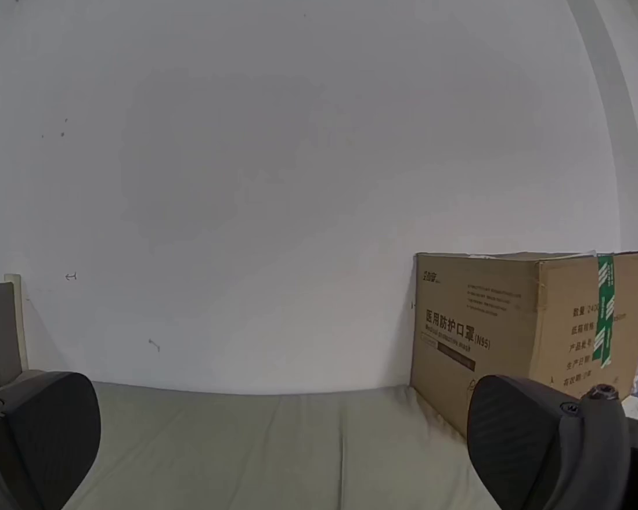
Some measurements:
> Who's farther from the camera here, the spot at pixel 319,297 or the spot at pixel 395,477?
Of the two, the spot at pixel 319,297 and the spot at pixel 395,477, the farther is the spot at pixel 319,297.
> How far do you reckon the spot at pixel 395,477 is from the spot at pixel 435,278?
Taking depth into account, the spot at pixel 395,477 and the spot at pixel 435,278 are 0.622 m apart.
> Distance from the spot at pixel 319,297 to the spot at pixel 171,162?
Measured point to point, the spot at pixel 171,162 and the spot at pixel 319,297 are 0.684 m apart.
> Work out how far the spot at pixel 328,206 is from the camera's viewpoint.
In this image, the depth of the spot at pixel 328,206 is roughly 1.102 m.
> Estimate how far from the lens the spot at pixel 424,163 is.
The spot at pixel 424,163 has a depth from the camera of 1.150 m.
> How much is the distance from the spot at pixel 248,184 to the spot at pixel 328,206?
The segment joining the spot at pixel 248,184 and the spot at pixel 328,206 has a length of 0.277 m.
> distance camera the spot at pixel 171,162
Looking through the camera, the spot at pixel 171,162 is about 1.013 m away.
> What depth does the camera see the spot at pixel 435,278 at?
The scene depth at the spot at pixel 435,278 is 1.042 m.
